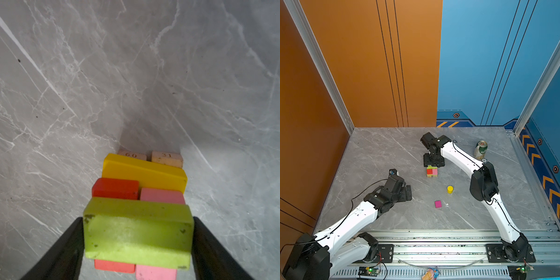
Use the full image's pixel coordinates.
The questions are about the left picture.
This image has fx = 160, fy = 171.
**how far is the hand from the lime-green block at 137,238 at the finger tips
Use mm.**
around 9 mm

